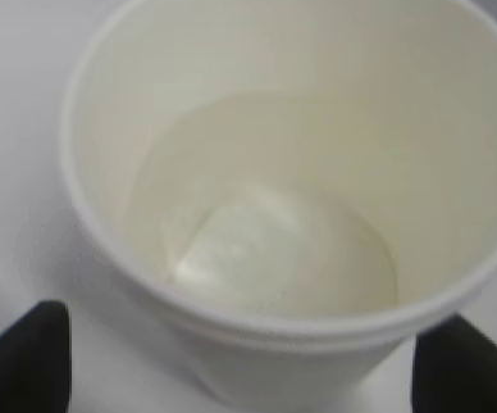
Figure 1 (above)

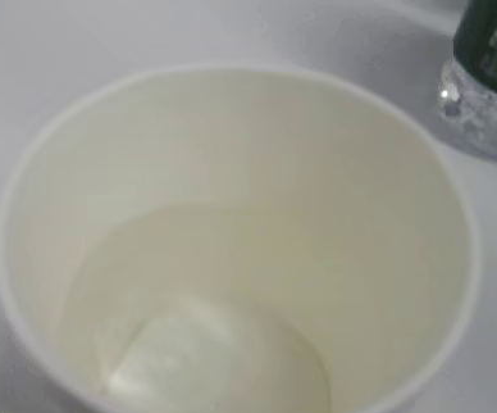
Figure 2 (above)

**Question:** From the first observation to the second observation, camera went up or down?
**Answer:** up

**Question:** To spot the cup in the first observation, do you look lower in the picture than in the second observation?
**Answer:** no

